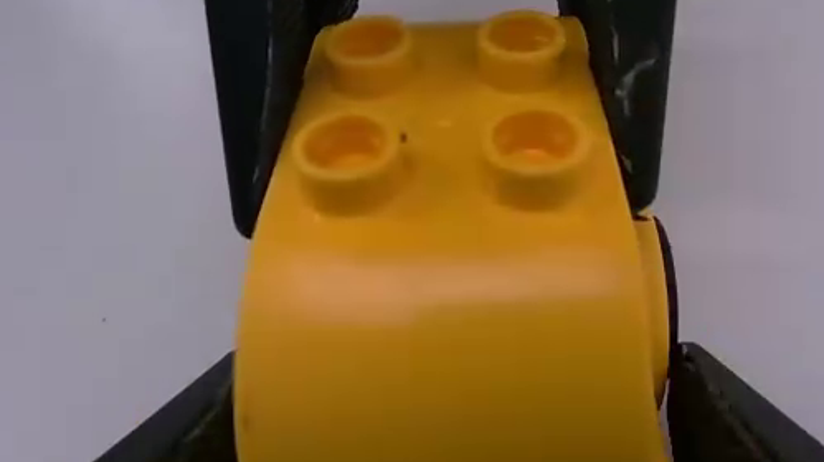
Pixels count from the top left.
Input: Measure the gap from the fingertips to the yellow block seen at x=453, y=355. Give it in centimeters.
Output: 4.5
